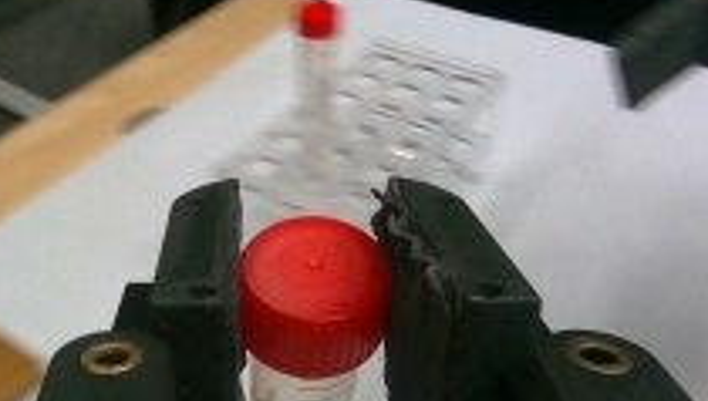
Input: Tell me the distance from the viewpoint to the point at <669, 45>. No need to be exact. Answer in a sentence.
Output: Seen from the camera, the point at <669, 45> lies at a depth of 10 inches.
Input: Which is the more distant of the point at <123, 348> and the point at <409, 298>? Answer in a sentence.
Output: From the camera's viewpoint, the farther of the point at <123, 348> and the point at <409, 298> is the point at <409, 298>.
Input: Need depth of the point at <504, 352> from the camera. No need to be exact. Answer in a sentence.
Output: The distance between the lens and the point at <504, 352> is 3 inches.
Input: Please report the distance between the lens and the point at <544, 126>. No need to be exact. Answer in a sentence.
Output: The range from the camera to the point at <544, 126> is 20 inches.
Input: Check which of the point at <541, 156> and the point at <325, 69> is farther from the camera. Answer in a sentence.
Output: Comparing the point at <541, 156> with the point at <325, 69>, the object at greater depth is the point at <541, 156>.
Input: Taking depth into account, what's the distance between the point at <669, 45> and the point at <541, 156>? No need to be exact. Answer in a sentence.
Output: The distance of the point at <669, 45> from the point at <541, 156> is about 9 inches.
